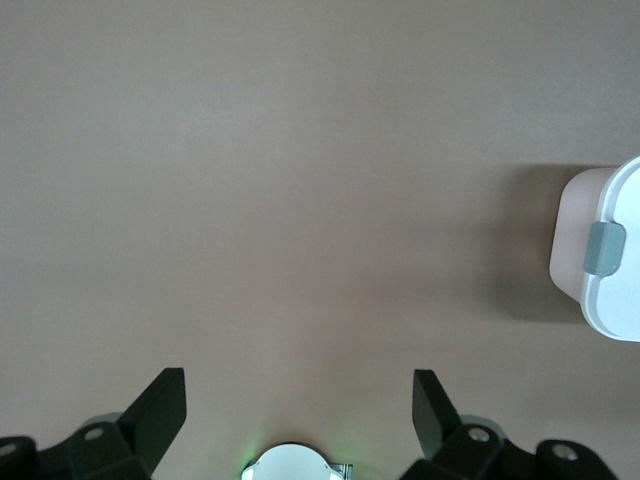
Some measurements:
The distance between the camera and point <357, 435> comes out to 70.3cm.
Of point <445, 67> and point <551, 366>, the one in front from the camera's view is point <445, 67>.
For point <376, 433> versus point <566, 139>, the deeper object is point <376, 433>.
